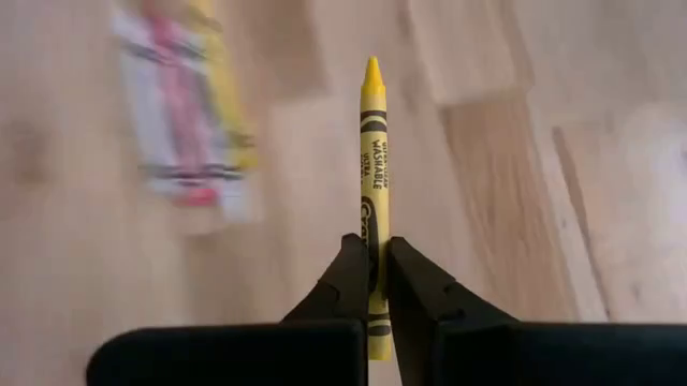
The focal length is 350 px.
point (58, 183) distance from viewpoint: 169mm
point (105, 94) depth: 171mm
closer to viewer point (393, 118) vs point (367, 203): Point (367, 203)
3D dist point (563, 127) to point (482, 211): 51mm
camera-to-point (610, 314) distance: 141mm
